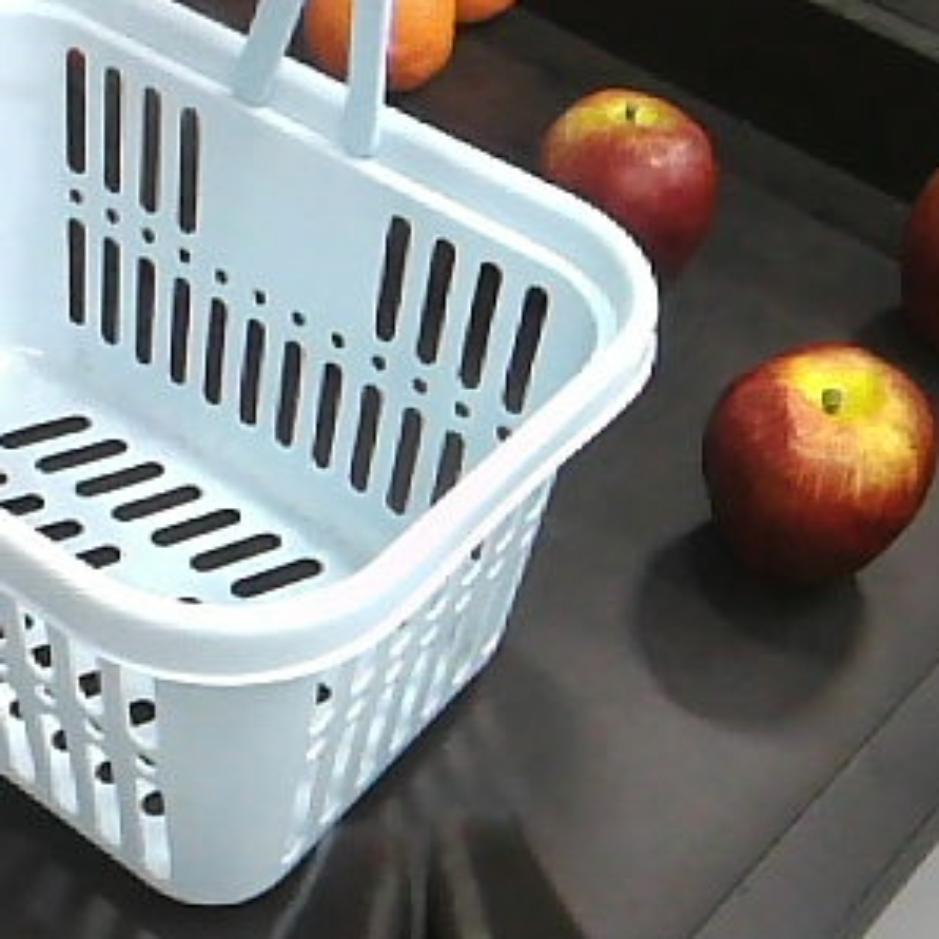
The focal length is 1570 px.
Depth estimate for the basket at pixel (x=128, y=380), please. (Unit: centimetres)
approx. 57.2 centimetres
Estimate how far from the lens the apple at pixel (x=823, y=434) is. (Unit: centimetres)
approx. 50.8 centimetres
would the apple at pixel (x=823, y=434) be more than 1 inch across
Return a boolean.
true
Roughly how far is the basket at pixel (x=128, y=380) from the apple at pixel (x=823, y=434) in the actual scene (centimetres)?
approx. 24.6 centimetres
